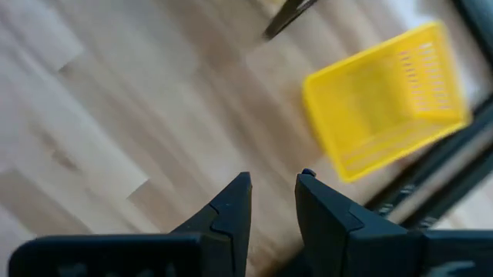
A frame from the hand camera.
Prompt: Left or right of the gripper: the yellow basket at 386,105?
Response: right

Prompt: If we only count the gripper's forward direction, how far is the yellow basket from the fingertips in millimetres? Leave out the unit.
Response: 216

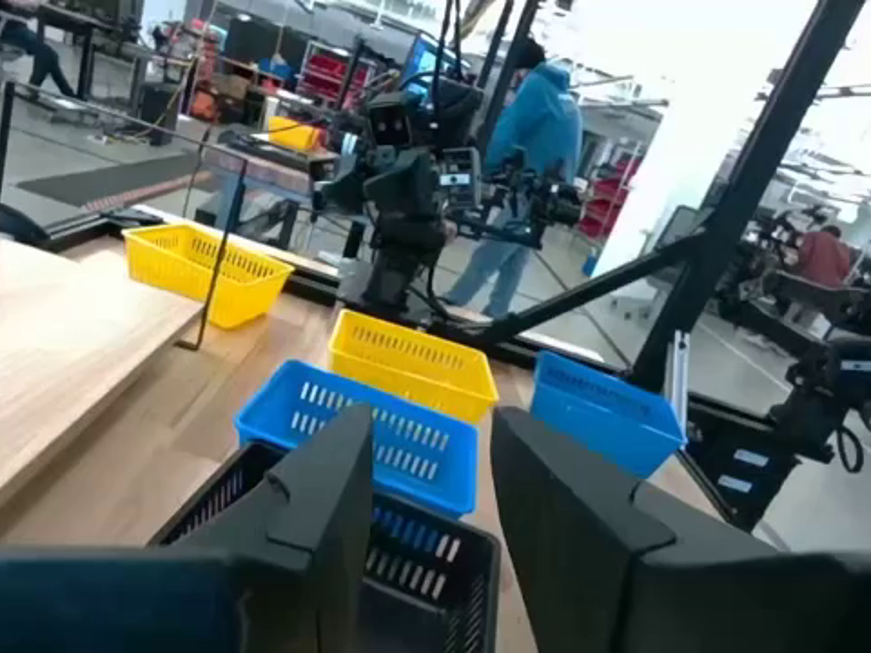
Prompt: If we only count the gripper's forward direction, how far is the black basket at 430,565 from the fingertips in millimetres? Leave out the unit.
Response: 184

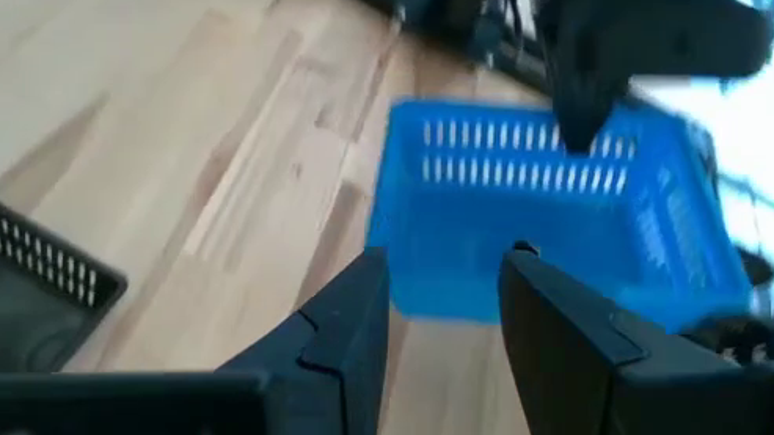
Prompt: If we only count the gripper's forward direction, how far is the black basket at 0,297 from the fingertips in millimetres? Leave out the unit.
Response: 158

